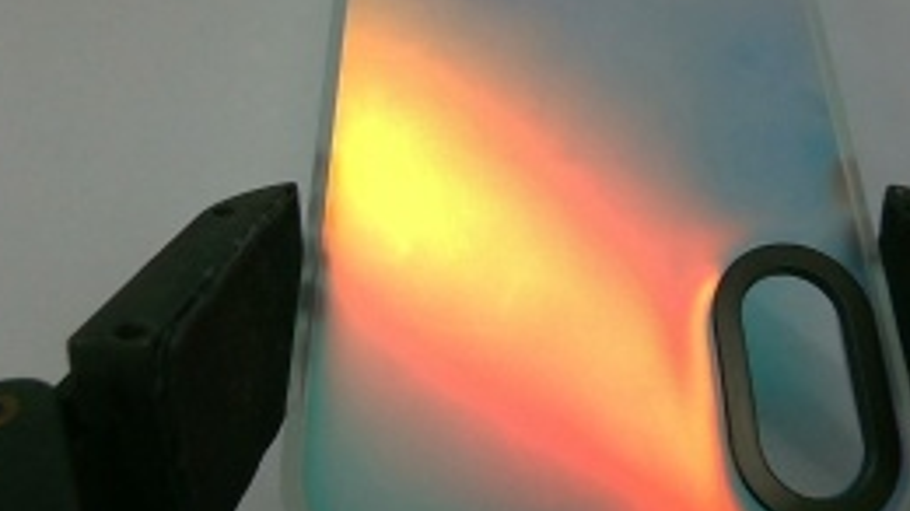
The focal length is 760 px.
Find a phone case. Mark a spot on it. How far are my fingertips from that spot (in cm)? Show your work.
Where the fingertips would meet: at (580, 225), depth ≈ 11.2 cm
Phone case: at (600, 341), depth ≈ 8.0 cm
Ahead = object depth − fingertip depth = 8.0 − 11.2 = -3.2 cm
Right of the fingertips ≈ 0.0 cm
Down from the fingertips ≈ 1.0 cm
Distance = √(ahead² + right² + down²) = √((-3.2)² + 0.0² + 1.0²) = 3.4 cm
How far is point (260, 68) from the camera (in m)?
0.159
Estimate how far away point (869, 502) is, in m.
0.072
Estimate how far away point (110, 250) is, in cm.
14.1
